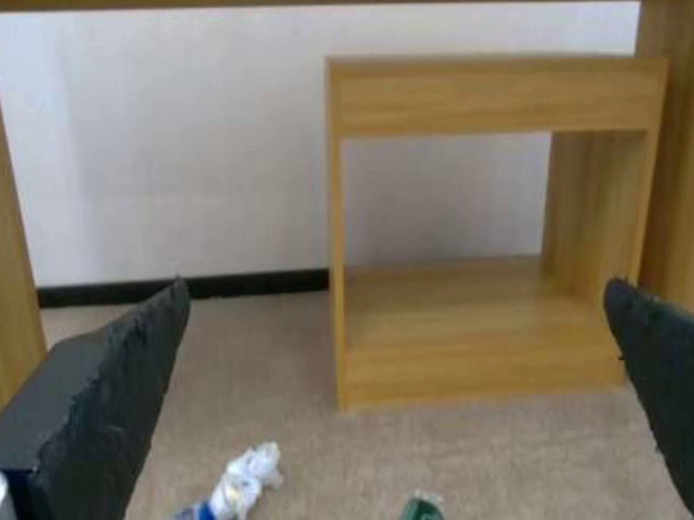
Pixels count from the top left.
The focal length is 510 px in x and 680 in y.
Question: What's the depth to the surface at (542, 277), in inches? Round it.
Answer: 49

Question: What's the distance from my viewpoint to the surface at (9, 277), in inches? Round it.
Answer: 40

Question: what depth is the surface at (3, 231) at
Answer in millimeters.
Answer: 1009

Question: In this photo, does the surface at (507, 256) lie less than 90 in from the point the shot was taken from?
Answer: Yes

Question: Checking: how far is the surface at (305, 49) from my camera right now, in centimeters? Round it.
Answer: 131

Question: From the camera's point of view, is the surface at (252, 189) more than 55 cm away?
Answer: Yes

